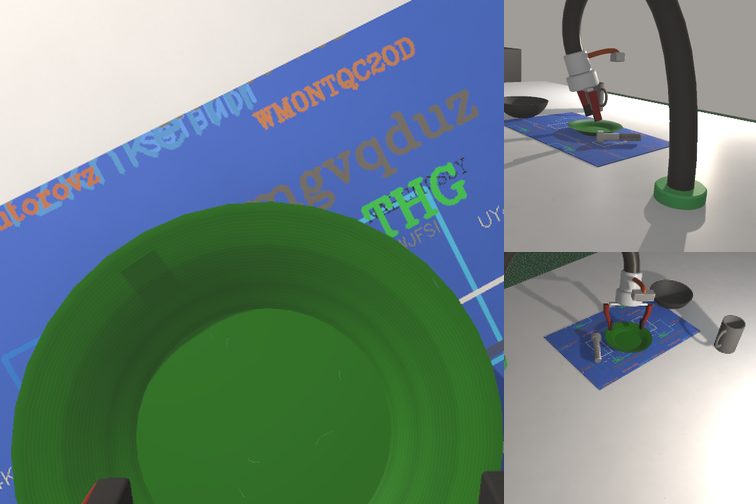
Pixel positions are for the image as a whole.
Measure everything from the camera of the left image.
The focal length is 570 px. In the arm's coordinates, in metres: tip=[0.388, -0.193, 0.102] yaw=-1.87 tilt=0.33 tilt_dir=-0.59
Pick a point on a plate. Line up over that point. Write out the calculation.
Plate: pixel (266, 410)
Where the gripper would land: (294, 458)
Offset right in the image ≈ -0.009 m
Offset up in the image ≈ 0.017 m
Image right, in the arm's axes = (cos(yaw), sin(yaw)) = (cos(-1.87), sin(-1.87)) = (-0.295, -0.956)
Image up, in the arm's axes = (-sin(yaw), cos(yaw)) = (0.956, -0.295)
Move = offset right × image right + offset up × image up = -0.009 × (-0.295, -0.956) + 0.017 × (0.956, -0.295) = (0.019, 0.004) m
Target = tip + move = (0.388, -0.193) + (0.019, 0.004) = (0.407, -0.189) m
Length of the move = √(0.019² + 0.004²) = 0.019 m
Already lined up (within 0.02 m)? 0.019 < 0.02, so yes
